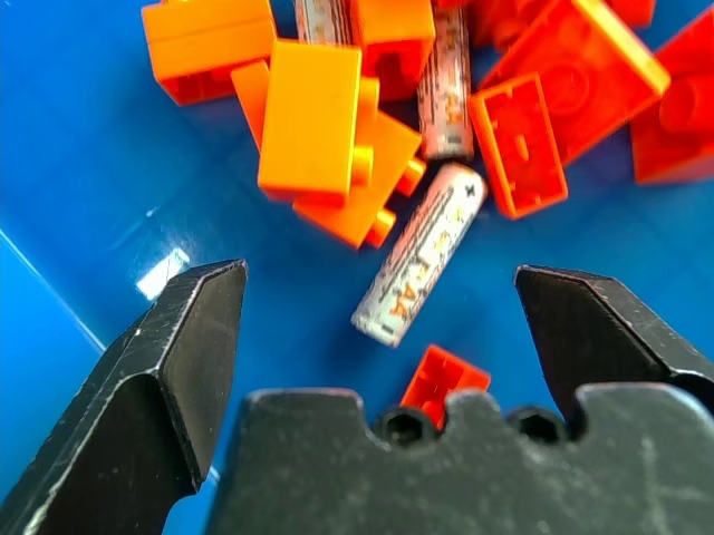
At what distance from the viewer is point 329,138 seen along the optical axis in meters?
0.10

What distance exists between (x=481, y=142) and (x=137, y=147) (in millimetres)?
98

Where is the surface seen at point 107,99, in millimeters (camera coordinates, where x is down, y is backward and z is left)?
(-50, -129, 72)

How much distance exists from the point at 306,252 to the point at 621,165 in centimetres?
9.8

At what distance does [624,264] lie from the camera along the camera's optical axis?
129 millimetres

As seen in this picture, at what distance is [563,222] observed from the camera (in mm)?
129

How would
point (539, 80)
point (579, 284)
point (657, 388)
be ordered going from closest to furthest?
point (657, 388), point (579, 284), point (539, 80)

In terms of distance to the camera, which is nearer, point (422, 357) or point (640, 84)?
point (640, 84)

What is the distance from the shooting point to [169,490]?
0.214 ft

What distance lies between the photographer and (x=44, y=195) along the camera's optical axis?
12.4cm

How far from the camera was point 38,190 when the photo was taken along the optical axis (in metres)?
0.12

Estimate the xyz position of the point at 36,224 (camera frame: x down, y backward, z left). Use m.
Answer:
(-0.012, -0.123, 0.089)

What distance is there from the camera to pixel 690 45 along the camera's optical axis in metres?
0.10

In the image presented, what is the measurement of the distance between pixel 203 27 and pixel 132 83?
0.104 ft

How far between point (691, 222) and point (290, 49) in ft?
0.41

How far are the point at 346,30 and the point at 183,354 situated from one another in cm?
9.7

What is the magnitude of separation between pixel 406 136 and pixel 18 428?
125 millimetres

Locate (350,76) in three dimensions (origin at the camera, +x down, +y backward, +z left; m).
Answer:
(-0.043, -0.099, 0.000)

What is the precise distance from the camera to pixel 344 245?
127mm

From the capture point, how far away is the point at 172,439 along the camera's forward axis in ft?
0.21

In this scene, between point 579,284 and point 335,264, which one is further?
point 335,264

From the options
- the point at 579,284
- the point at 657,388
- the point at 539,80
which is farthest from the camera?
the point at 539,80

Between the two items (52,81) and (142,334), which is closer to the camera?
(142,334)
